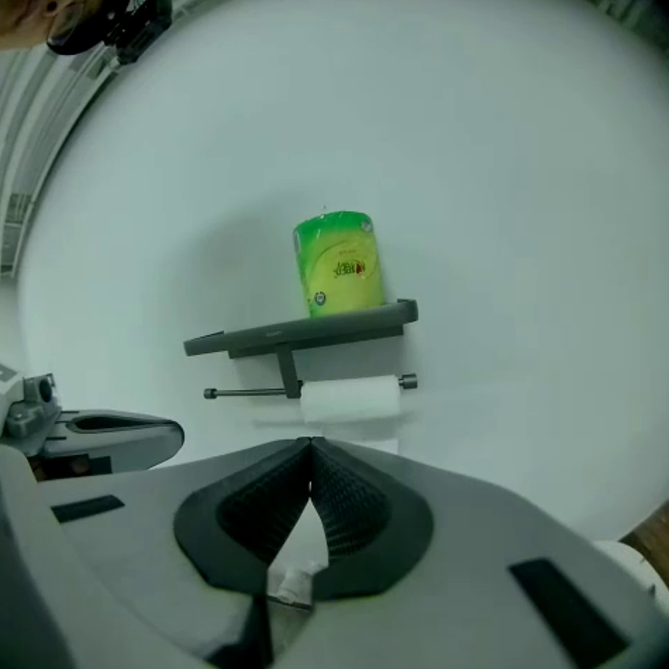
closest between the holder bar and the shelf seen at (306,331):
the shelf
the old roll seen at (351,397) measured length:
10.8 cm
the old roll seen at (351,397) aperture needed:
4.6 cm
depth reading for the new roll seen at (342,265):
20.1 cm
